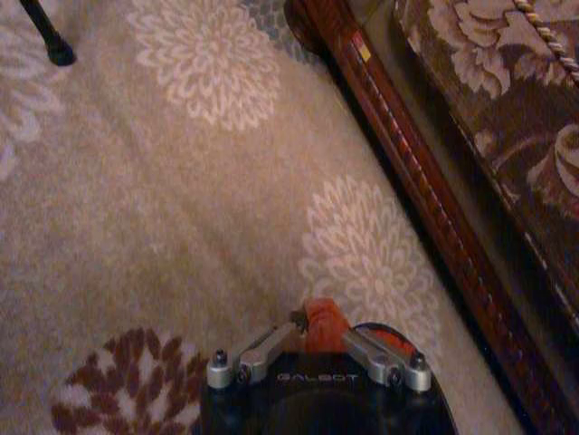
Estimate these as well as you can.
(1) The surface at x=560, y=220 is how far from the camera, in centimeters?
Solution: Roughly 49.8 cm.
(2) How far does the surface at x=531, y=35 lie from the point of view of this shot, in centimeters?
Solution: Roughly 46.1 cm.
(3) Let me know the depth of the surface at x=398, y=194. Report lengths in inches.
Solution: Roughly 33.3 in.
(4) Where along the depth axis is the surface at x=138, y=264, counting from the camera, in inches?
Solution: Roughly 17.0 in.
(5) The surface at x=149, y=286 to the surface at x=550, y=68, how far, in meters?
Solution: Roughly 0.665 m.
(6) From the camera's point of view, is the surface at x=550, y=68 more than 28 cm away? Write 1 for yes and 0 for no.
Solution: 1
